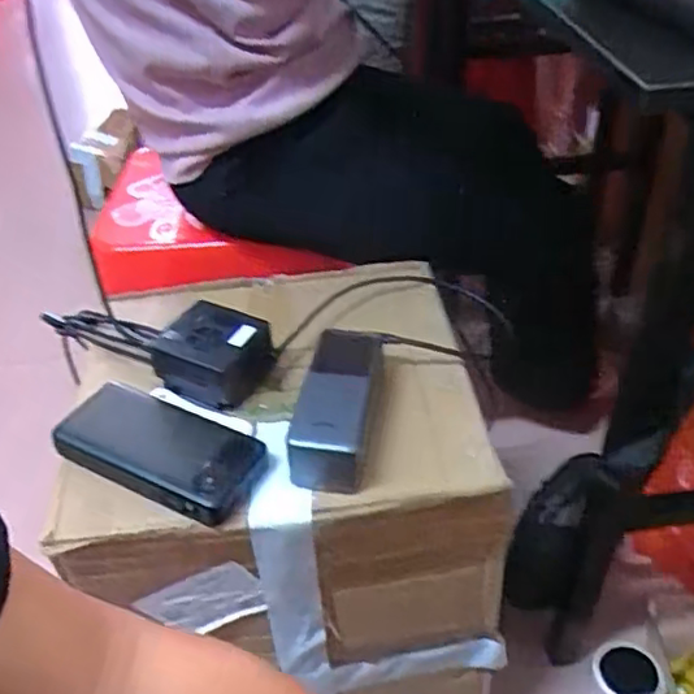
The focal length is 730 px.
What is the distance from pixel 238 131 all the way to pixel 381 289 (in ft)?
0.747

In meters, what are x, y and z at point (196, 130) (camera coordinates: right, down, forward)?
(-0.158, -0.227, 0.762)

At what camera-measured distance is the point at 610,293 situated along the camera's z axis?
106.5 cm

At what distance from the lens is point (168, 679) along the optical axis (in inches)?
11.55

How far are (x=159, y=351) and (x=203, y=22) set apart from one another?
1.126 ft

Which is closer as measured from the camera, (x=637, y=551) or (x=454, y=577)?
(x=454, y=577)

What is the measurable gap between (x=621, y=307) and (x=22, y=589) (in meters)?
0.970

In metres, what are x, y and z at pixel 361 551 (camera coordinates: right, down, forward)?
(0.011, 0.157, 0.557)

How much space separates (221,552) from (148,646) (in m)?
0.238

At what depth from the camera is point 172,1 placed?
0.702 meters

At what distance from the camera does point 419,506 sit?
20.99 inches

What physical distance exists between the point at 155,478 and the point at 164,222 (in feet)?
1.540

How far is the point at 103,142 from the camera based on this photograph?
2.117m

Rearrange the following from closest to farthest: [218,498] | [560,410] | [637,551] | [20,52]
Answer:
[218,498] → [637,551] → [560,410] → [20,52]

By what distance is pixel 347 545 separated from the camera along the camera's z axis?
549 millimetres

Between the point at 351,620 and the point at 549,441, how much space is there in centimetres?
67.4

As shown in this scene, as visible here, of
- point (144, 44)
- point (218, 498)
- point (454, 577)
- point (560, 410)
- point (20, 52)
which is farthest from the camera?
point (20, 52)

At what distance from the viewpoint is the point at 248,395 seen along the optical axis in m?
0.608

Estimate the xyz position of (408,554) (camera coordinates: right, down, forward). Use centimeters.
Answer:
(4.9, 16.3, 57.1)

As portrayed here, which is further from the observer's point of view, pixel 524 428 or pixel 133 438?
pixel 524 428

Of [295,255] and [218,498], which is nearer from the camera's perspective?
[218,498]

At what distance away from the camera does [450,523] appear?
55.1 cm

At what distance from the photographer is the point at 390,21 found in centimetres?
125.0
